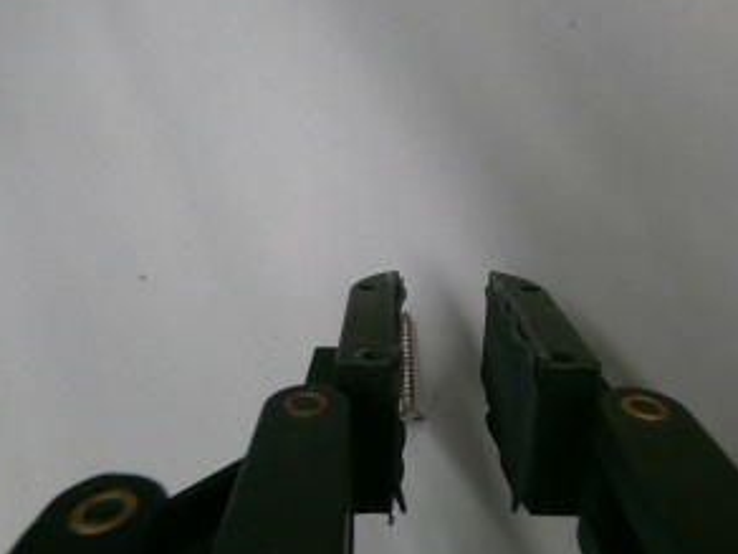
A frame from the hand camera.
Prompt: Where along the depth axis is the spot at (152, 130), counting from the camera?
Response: Approximately 150 mm.

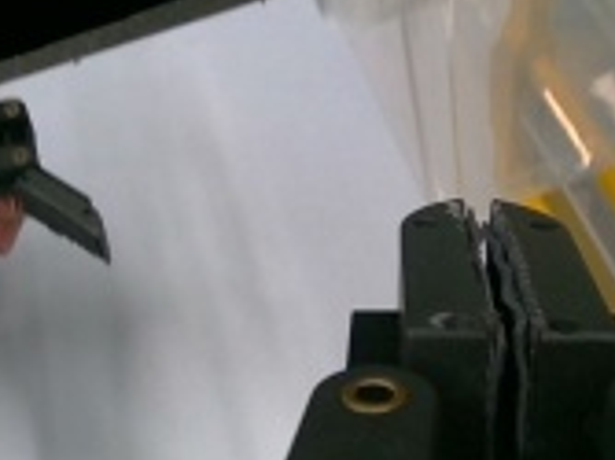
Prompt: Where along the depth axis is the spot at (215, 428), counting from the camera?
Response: Approximately 389 mm.

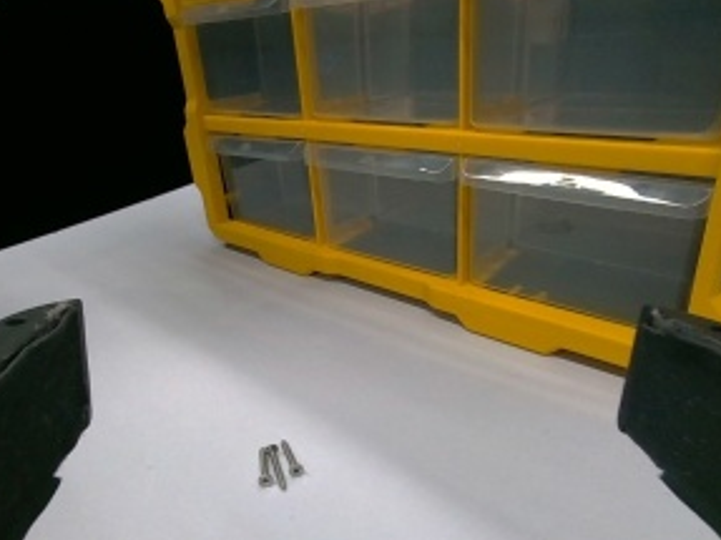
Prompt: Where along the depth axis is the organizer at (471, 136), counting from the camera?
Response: Approximately 302 mm.

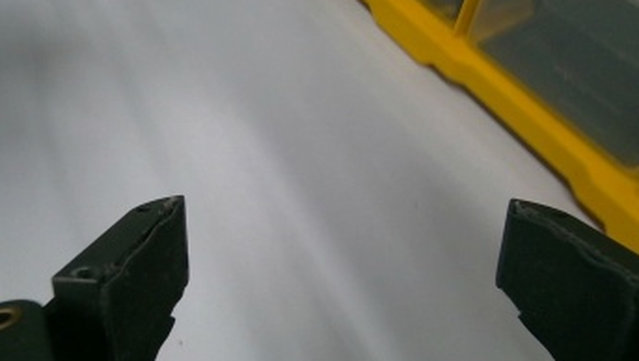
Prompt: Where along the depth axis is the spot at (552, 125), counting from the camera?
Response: Approximately 204 mm.

